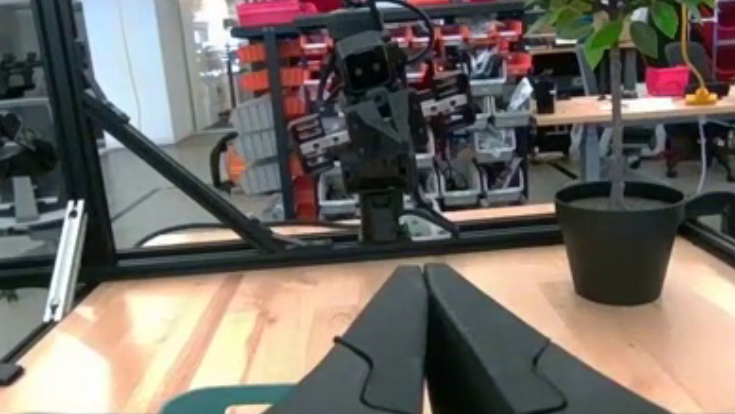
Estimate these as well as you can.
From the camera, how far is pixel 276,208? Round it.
2.8 m

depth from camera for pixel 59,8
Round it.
0.7 m

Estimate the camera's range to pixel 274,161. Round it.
2.7 m

